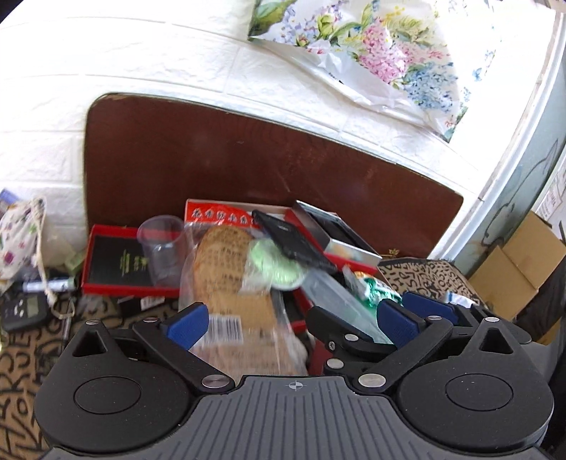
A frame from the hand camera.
Q: Which of the surface at (439,196) and the surface at (307,61) is at the front, depth-wise?
A: The surface at (307,61).
Q: Which of the surface at (258,246) and the surface at (314,206) is at the front, depth-wise?
A: The surface at (258,246).
Q: Which of the surface at (462,46) and the surface at (411,360) is at the front, depth-wise?
A: The surface at (411,360).
Q: How long would a straight line from the surface at (314,206) to the surface at (159,299) be?
A: 29.0 cm.
